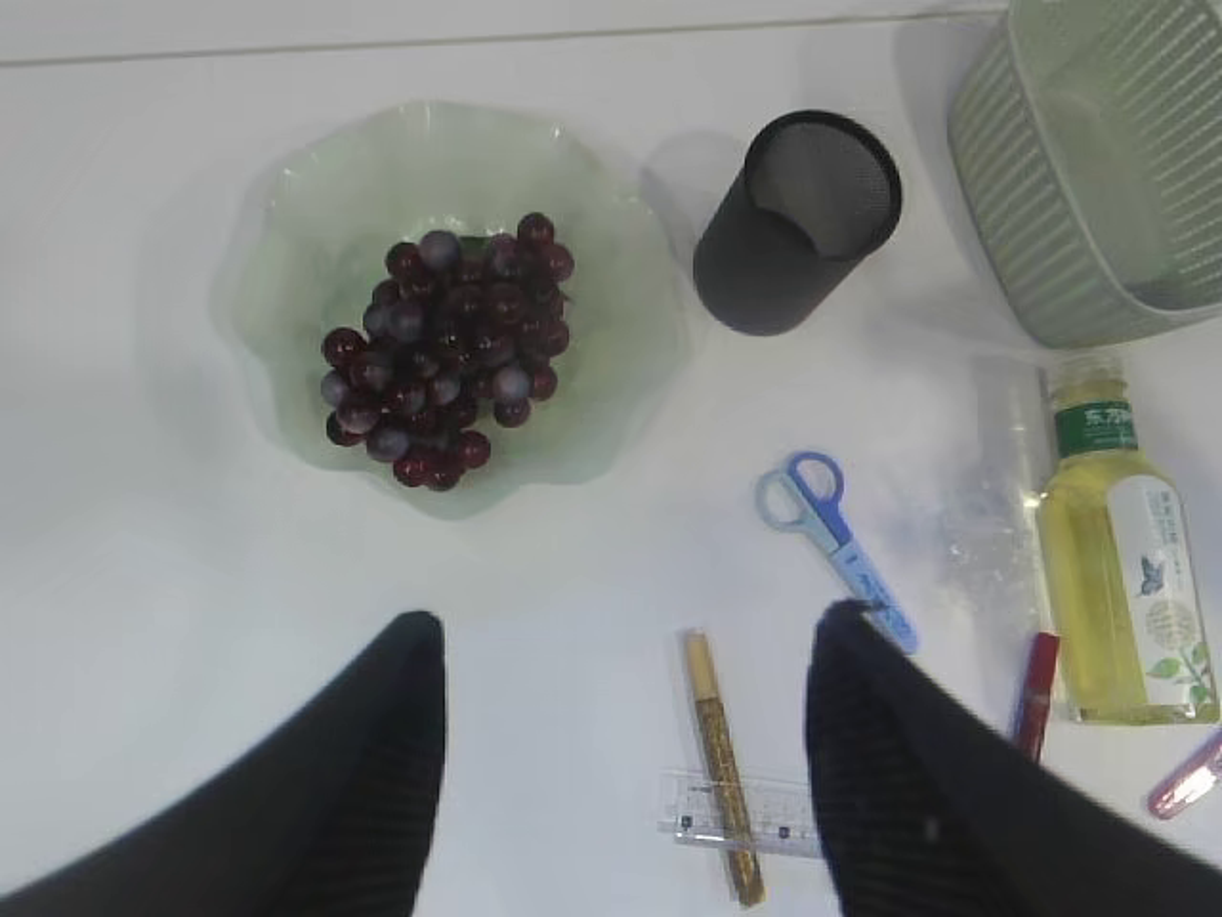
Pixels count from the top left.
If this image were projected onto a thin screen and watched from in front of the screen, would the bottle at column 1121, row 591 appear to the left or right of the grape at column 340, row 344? Right.
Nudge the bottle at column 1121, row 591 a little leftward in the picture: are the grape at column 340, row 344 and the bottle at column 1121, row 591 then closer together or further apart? Closer together.
